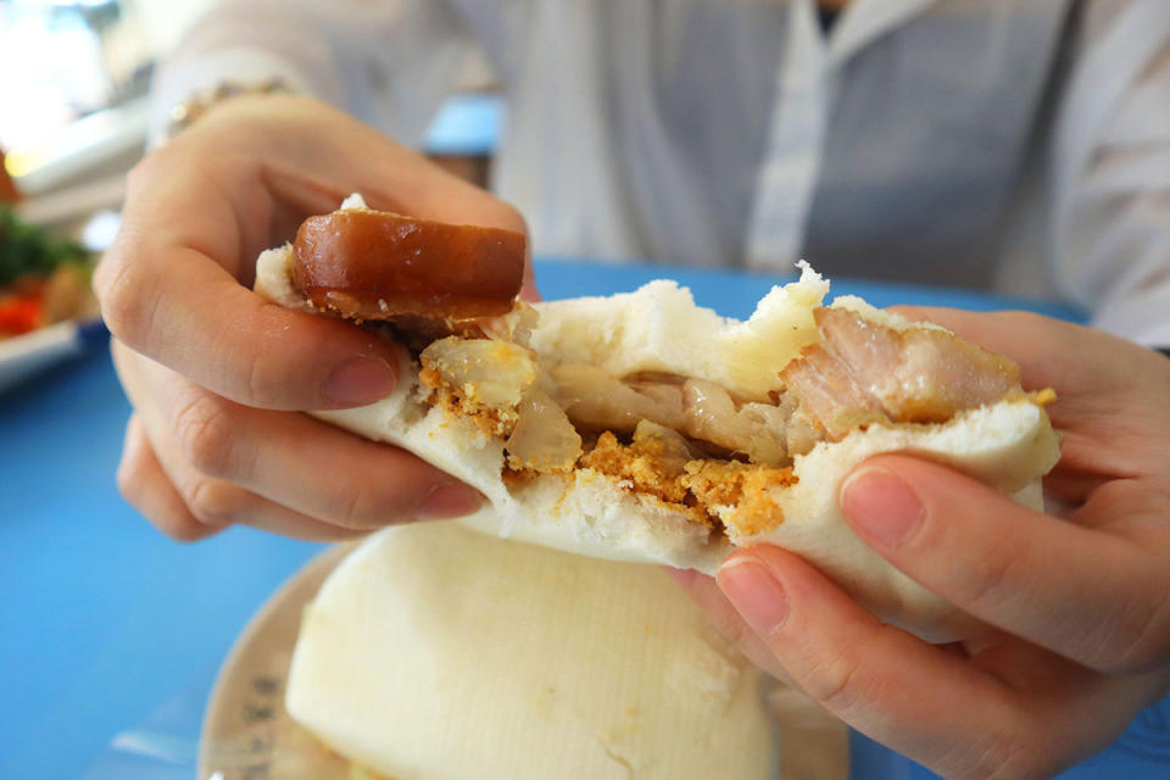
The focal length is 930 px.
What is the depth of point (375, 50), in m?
0.274
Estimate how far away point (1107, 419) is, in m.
0.132
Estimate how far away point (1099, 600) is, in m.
0.101
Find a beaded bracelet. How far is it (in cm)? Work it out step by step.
Location: (216, 98)
Endpoints: (167, 121), (282, 79)
Size in pixels = sqrt((282 - 167)**2 + (121 - 79)**2) = 122 px
Real size ~ 2.6 cm
Depth = focal length * real size / size in pixels = 930 * 2.6 / 122 = 19.8 cm
